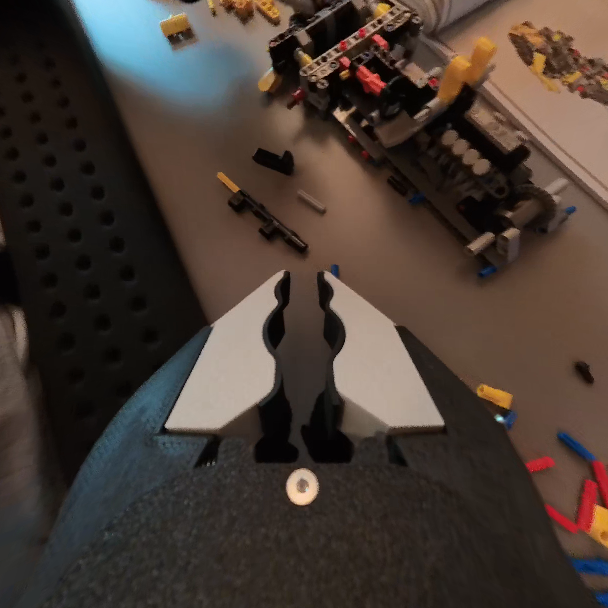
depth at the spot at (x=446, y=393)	0.071 meters.
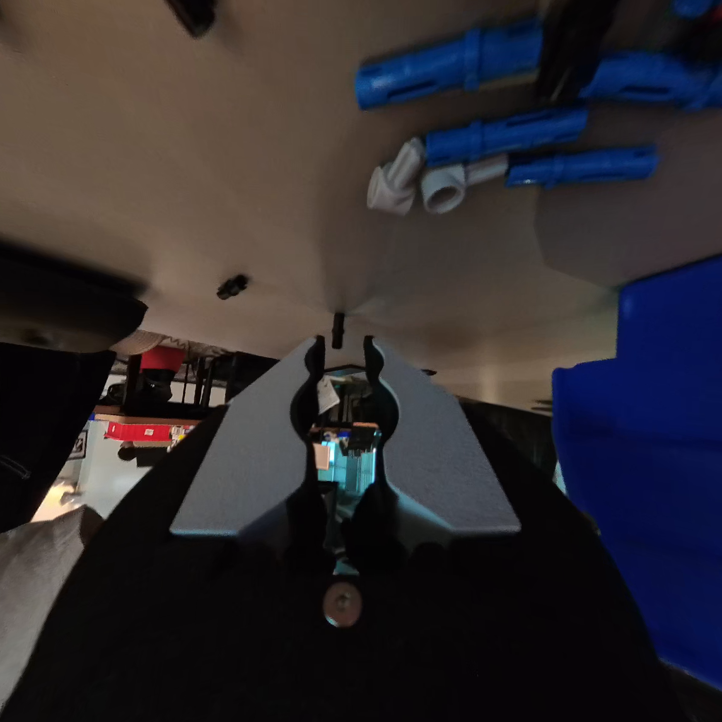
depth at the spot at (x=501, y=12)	0.044 meters.
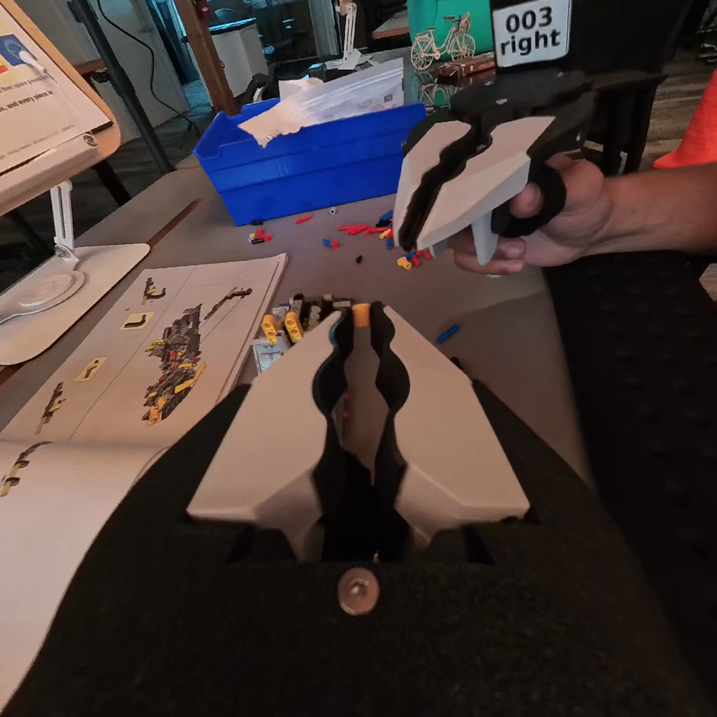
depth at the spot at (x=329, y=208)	0.478 meters.
